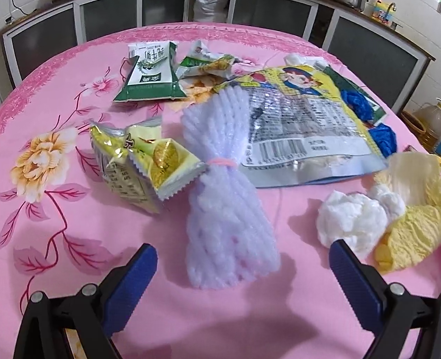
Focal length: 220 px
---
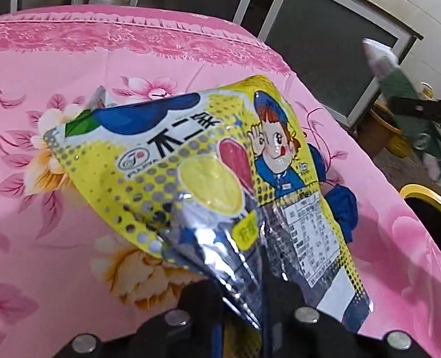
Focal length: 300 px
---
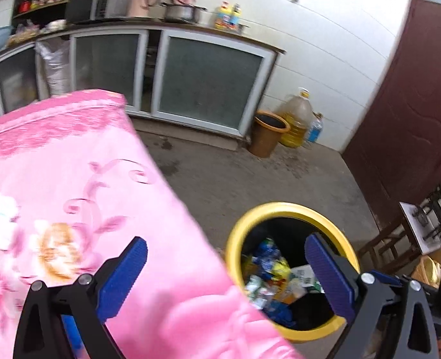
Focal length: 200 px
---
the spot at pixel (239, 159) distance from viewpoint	131 centimetres
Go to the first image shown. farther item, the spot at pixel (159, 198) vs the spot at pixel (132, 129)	the spot at pixel (132, 129)
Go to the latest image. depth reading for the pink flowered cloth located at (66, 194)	22 centimetres
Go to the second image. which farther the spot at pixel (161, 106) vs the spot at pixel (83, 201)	the spot at pixel (83, 201)
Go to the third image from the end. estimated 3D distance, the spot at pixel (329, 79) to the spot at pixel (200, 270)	29 centimetres
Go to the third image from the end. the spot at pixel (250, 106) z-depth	19 centimetres
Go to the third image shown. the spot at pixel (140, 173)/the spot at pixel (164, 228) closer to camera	the spot at pixel (164, 228)
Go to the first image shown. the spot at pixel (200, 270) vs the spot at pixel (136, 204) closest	the spot at pixel (200, 270)
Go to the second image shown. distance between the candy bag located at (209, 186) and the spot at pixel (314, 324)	5 centimetres
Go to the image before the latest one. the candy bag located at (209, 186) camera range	9 centimetres
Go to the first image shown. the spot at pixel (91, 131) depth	13 centimetres
